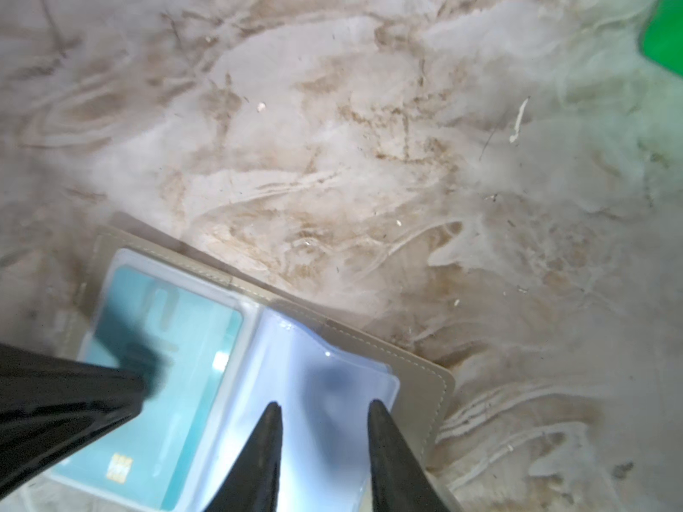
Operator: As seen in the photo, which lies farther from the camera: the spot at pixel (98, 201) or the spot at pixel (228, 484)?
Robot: It would be the spot at pixel (98, 201).
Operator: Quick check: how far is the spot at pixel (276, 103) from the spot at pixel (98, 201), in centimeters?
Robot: Around 8.8 cm, point to point.
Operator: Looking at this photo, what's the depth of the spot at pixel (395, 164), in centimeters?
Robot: 12.5 cm from the camera.
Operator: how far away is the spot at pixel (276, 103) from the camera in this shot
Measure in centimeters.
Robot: About 12.3 cm from the camera.
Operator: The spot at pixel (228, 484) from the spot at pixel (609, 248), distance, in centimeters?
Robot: Looks like 16.0 cm.
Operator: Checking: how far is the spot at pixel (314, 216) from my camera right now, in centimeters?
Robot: About 12.4 cm from the camera.
